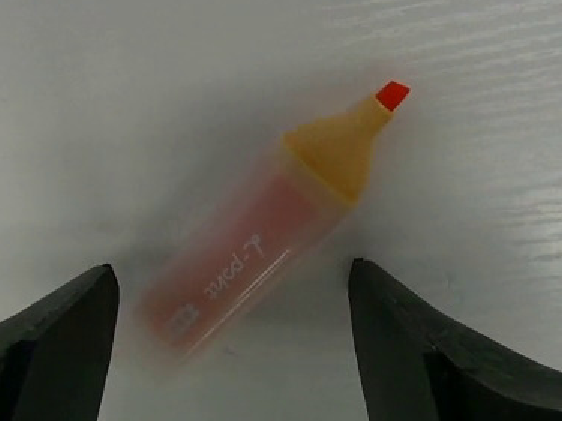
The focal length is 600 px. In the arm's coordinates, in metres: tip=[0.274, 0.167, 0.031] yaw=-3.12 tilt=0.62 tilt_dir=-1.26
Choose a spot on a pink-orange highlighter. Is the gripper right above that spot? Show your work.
Pink-orange highlighter: pixel (307, 185)
Going straight down, the gripper lands at: (232, 277)
Gap right in the image ≈ 0.020 m
Gap up in the image ≈ 0.026 m
Image right, in the arm's axes = (cos(yaw), sin(yaw)) = (cos(-3.12), sin(-3.12)) = (-1.000, -0.022)
Image up, in the arm's axes = (-sin(yaw), cos(yaw)) = (0.022, -1.000)
Move = gap right × image right + gap up × image up = 0.020 × (-1.000, -0.022) + 0.026 × (0.022, -1.000) = (-0.019, -0.026) m
New position = tip + move = (0.274, 0.167) + (-0.019, -0.026) = (0.255, 0.141) m
Length of the move = √((-0.019)² + (-0.026)²) = 0.032 m
Lined up (within 0.02 m)? 0.032 ≥ 0.02, so no
